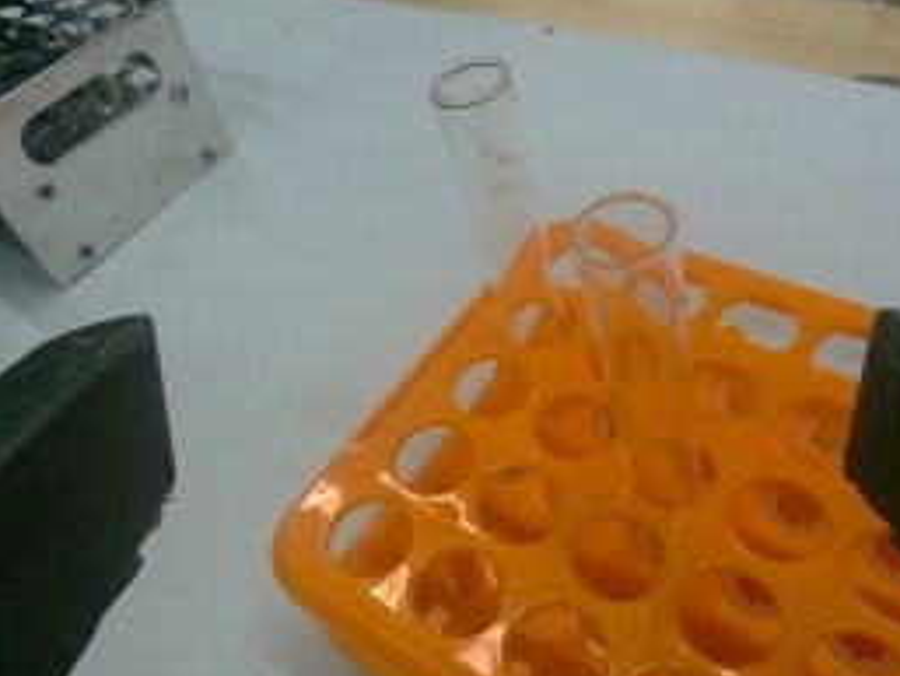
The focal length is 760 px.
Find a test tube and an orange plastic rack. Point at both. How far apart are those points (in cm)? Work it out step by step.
Test tube: at (663, 481), depth ≈ 15.0 cm
Orange plastic rack: at (618, 632), depth ≈ 13.7 cm
Difference across the image ≈ 2.8 cm
Depth difference = 15.0 − 13.7 = 1.3 cm
Total distance = √(difference across the image² + depth difference²) = √(2.8² + 1.3²) = 3.1 cm
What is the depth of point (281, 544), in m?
0.161
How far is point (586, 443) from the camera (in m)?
0.166
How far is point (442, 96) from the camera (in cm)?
13.9
